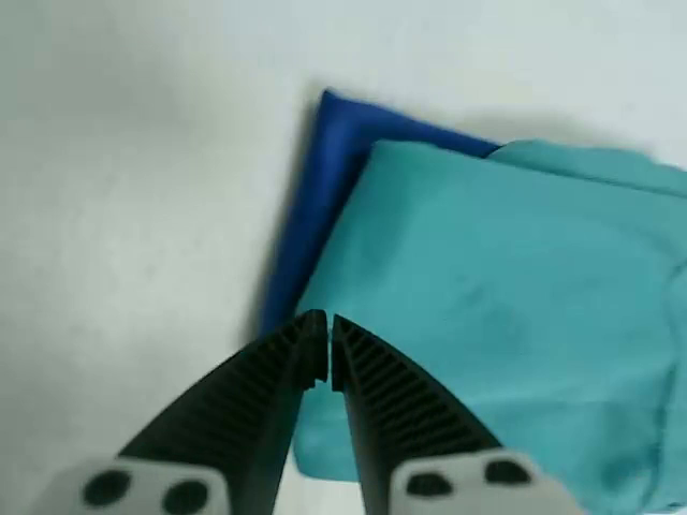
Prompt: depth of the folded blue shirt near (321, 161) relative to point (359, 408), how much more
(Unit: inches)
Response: 3.8 in

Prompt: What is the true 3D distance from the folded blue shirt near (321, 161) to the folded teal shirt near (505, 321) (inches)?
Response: 4.0 in

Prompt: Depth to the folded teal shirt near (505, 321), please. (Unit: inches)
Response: 8.1 in

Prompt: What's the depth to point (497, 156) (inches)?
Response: 8.0 in

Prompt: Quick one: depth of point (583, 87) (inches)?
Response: 8.3 in

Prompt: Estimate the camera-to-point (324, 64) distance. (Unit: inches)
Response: 7.9 in

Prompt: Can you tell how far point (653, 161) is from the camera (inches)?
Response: 8.4 in

